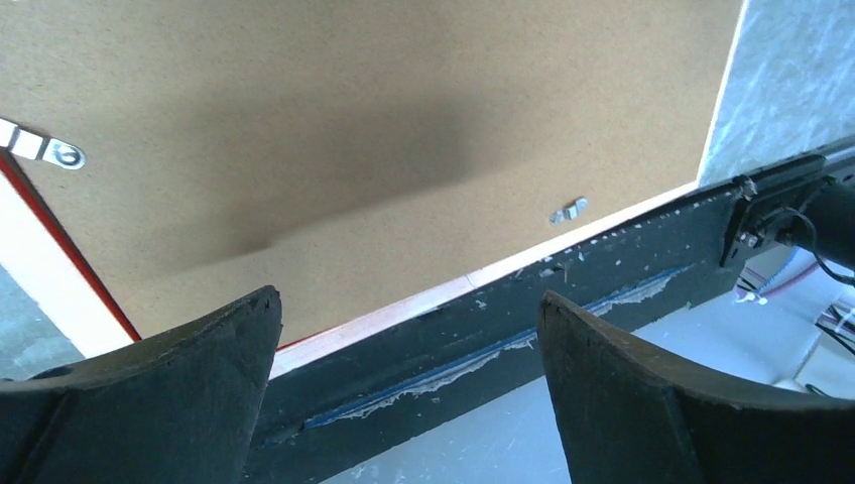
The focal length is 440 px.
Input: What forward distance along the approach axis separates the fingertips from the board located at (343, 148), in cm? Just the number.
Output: 6
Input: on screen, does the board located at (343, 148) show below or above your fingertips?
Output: above
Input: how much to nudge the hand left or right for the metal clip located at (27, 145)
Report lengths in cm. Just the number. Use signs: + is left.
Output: 11
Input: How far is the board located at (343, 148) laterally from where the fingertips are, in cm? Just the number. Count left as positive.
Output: 3
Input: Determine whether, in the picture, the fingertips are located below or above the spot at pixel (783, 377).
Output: above
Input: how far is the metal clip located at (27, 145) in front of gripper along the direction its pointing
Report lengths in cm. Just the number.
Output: 2
